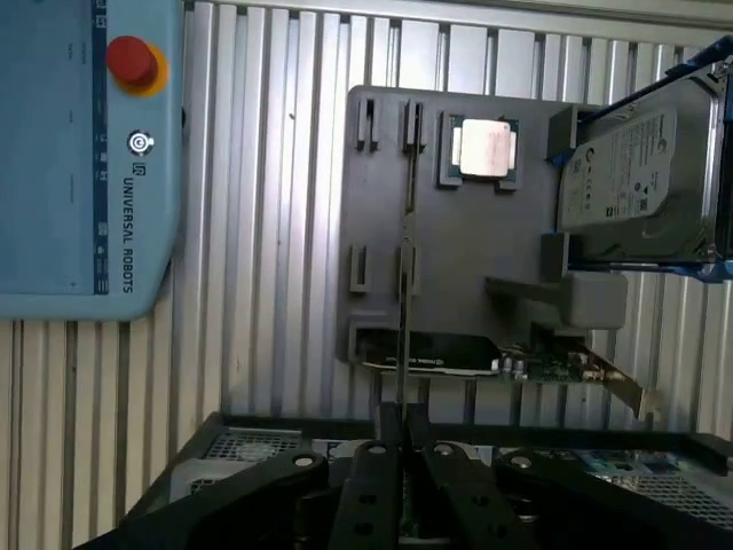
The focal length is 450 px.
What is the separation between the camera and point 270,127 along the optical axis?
353 millimetres

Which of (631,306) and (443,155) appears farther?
(631,306)

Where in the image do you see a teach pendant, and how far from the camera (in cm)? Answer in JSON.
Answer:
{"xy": [81, 149], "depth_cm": 31.0}

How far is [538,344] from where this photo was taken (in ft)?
1.171

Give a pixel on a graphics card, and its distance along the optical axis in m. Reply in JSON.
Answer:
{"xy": [457, 356], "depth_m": 0.295}

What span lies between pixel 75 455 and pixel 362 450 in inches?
13.64

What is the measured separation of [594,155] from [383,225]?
15.8 cm

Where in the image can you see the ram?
[402, 366]

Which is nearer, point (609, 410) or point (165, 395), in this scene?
point (165, 395)

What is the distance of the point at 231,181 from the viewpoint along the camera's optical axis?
0.354 m

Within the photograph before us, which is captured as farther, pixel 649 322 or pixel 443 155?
pixel 649 322

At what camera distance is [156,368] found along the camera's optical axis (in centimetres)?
35.4

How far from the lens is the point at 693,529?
0.246 ft

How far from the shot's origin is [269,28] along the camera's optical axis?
0.350 meters

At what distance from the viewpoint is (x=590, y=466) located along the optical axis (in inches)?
13.14

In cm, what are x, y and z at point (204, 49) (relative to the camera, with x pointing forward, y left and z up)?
(34.7, 12.5, 17.9)

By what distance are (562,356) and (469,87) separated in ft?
0.726

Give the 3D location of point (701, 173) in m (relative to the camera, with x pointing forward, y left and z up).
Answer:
(0.223, -0.168, 0.053)

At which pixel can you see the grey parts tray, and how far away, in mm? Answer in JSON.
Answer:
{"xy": [457, 276], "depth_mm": 361}

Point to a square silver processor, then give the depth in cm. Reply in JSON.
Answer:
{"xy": [482, 147], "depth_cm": 34.3}

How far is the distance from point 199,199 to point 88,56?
0.118 meters

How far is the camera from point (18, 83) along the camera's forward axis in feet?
1.005
